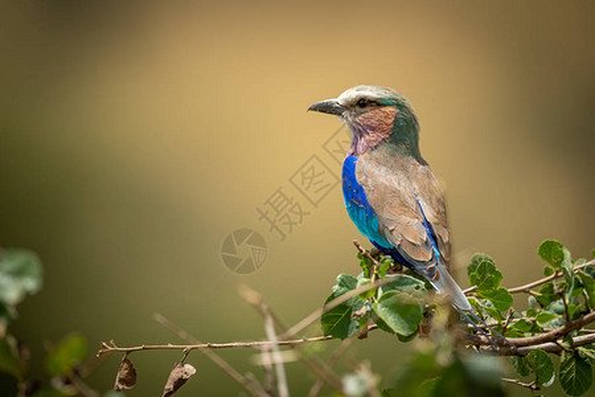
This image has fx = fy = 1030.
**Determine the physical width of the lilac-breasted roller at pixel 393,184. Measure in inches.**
Close to 4.0 in.

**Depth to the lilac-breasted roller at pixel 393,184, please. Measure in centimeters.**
111.2 cm, roughly.

